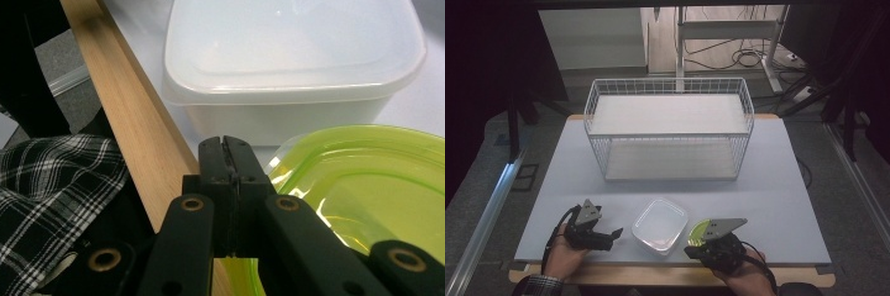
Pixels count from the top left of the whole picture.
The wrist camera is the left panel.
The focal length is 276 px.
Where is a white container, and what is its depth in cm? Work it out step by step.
Position in the image: (291, 49)
Opposite edges: (164, 68), (417, 68)
Apparent span = 417 - 164 = 253 px
Actual span ≈ 11.5 cm
Distance = focal length * actual span / apparent span = 276 * 11.5 / 253 = 12.5 cm
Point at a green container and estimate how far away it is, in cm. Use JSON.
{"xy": [372, 195], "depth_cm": 13.7}
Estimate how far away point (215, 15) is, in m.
0.16
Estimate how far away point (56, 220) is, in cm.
21.9
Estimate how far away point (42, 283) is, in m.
0.20
